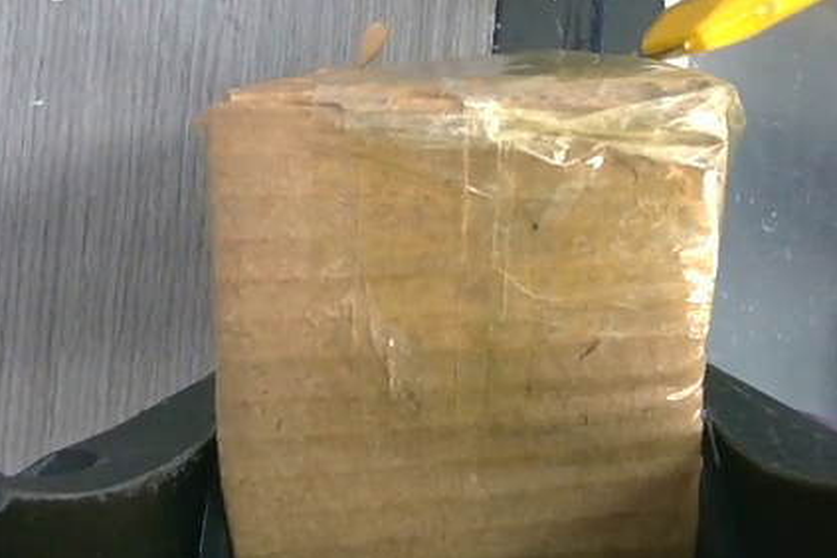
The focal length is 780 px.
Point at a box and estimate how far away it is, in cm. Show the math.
Location: (467, 260)
Endpoints: (219, 376), (702, 370)
Size in pixels = sqrt((702 - 219)^2 + (376 - 370)^2) = 483 px
Physical size: about 5.0 cm
Depth = focal length * physical size / size in pixels = 780 * 5.0 / 483 = 8.1 cm
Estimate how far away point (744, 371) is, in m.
0.457
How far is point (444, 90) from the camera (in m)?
0.076
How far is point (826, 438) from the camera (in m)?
0.083
